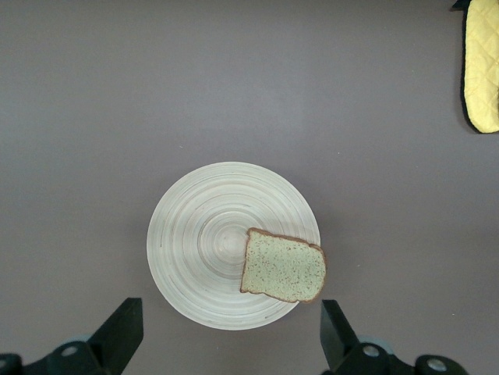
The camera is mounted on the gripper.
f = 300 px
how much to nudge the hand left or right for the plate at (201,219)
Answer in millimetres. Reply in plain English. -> The arm's lateral step to align the jaws with the plate at (201,219) is 81 mm to the left.
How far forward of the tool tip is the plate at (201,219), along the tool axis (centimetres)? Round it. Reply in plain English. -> Along where the gripper points, the separation between its tips and the plate at (201,219) is 38 cm.
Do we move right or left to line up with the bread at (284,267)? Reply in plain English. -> Relative to the gripper, the bread at (284,267) is on the right.
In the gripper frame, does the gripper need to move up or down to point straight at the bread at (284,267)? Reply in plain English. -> To aim directly at the bread at (284,267), the end effector must shift, in its own frame, down.
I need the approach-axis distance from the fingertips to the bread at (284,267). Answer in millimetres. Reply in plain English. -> Depth-wise, along the approach, the bread at (284,267) lies in front of the fingers by 347 mm.
